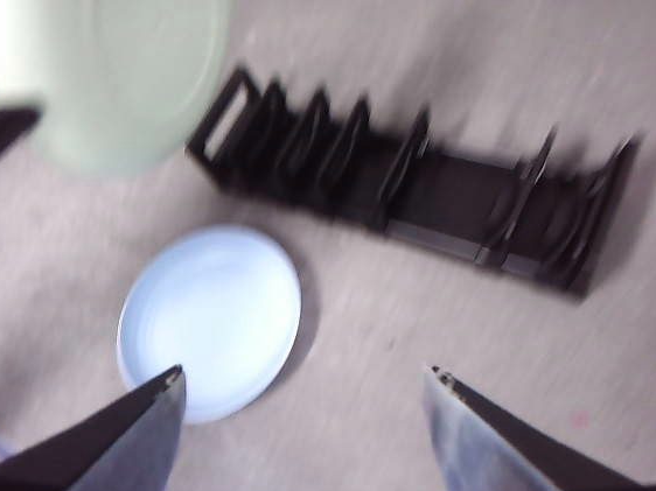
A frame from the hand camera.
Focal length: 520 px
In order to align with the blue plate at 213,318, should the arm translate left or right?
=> Hmm, left.
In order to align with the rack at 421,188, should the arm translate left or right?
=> Hmm, right.
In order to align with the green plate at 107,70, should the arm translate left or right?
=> Hmm, left.
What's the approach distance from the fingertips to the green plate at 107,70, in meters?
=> Close to 0.235 m.
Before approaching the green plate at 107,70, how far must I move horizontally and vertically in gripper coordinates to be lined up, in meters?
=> Move 0.126 m left and 0.074 m up.
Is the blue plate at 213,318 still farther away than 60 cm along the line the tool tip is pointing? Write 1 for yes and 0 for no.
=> 0
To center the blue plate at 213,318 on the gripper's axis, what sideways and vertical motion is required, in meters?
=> Move 0.104 m left and 0.165 m down.
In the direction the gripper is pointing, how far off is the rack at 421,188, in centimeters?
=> 41.0 cm forward.
